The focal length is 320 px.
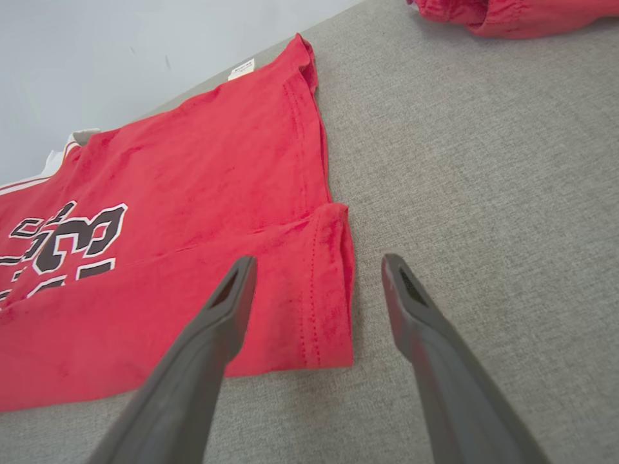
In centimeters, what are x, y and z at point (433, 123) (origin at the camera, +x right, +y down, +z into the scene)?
(7.1, -6.2, 18.1)

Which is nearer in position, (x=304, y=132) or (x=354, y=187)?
(x=354, y=187)

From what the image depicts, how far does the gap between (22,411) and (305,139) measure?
23.1 cm

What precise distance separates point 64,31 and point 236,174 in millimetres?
469

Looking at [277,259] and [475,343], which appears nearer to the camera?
[475,343]

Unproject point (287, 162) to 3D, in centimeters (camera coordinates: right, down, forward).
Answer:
(-1.3, -4.3, 19.9)

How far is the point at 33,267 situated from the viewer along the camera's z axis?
23.4 cm

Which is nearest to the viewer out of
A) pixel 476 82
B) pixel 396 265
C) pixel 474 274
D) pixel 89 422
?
pixel 396 265

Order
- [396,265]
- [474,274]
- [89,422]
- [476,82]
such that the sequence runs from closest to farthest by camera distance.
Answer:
[396,265], [474,274], [89,422], [476,82]

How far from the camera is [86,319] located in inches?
7.21

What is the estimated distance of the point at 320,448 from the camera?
0.376 ft

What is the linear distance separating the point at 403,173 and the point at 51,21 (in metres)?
0.565

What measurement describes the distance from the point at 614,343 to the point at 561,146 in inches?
3.65

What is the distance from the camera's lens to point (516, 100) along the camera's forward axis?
6.68 inches

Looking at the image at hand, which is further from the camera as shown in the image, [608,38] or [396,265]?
[608,38]

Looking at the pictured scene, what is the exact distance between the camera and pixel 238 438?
0.127 m

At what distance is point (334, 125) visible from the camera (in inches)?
8.32

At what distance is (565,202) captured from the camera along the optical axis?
0.129 meters

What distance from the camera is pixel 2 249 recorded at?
0.266m

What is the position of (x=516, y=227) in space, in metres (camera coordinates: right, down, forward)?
(0.089, -0.002, 0.131)

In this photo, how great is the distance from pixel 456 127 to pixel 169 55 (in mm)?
493

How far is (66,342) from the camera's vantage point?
0.181m
